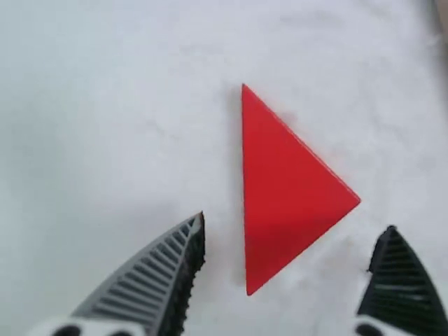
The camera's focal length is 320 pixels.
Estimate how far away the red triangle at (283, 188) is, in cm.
13.6
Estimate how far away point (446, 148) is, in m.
0.131
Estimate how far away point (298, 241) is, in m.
0.140
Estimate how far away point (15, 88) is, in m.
0.145
